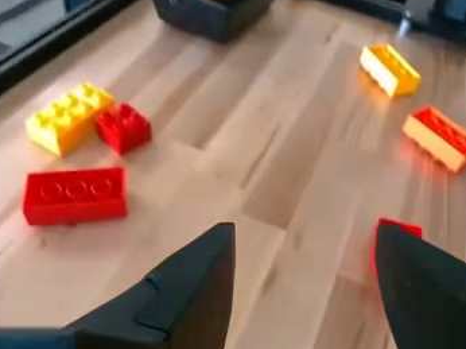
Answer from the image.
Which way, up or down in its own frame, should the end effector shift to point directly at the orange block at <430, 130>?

down

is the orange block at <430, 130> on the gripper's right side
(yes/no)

yes

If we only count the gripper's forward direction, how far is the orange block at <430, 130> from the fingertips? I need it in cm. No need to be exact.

29

